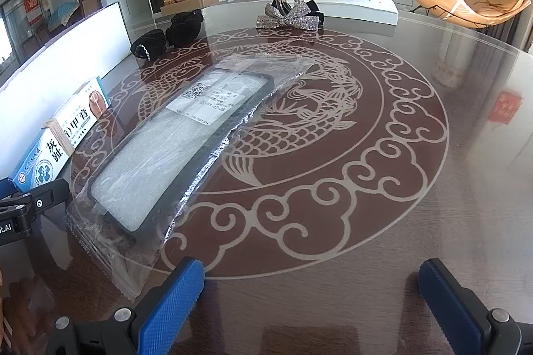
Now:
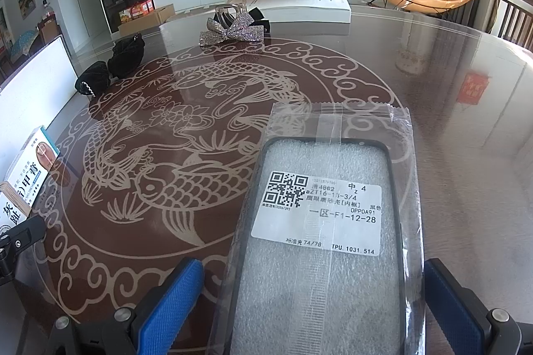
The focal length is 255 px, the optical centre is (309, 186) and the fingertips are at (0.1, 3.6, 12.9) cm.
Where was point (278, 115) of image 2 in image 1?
[333, 92]
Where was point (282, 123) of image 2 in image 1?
[336, 98]
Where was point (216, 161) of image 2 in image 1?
[277, 121]
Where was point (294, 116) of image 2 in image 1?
[347, 94]
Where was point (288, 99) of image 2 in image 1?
[342, 81]
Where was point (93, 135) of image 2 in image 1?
[149, 91]
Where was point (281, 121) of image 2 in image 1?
[336, 97]
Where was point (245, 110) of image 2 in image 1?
[303, 85]
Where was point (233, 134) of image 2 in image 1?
[292, 101]
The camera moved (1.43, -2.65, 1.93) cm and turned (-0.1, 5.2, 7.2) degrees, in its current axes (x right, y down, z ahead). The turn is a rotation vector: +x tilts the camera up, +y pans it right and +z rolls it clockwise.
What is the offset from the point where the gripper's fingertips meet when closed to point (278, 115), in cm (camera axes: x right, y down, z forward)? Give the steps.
Same point in image 1: (333, 92)
Lens distortion: too large to triangulate
Depth ≈ 16.7 cm
Right of the camera ≈ -2.1 cm
Down from the camera ≈ -4.9 cm
From the fingertips = (right, down, depth) − fingertips = (-2.1, -4.9, 16.7) − (0.1, 3.6, 12.9) = (-2.2, -8.5, 3.8) cm
Between the fingers? no
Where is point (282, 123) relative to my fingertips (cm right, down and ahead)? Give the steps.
Same point in image 1: (336, 98)
Lens distortion: too large to triangulate
Depth ≈ 15.9 cm
Right of the camera ≈ -1.8 cm
Down from the camera ≈ -4.1 cm
From the fingertips = (right, down, depth) − fingertips = (-1.8, -4.1, 15.9) − (0.1, 3.6, 12.9) = (-1.9, -7.7, 3.0) cm
Between the fingers? no
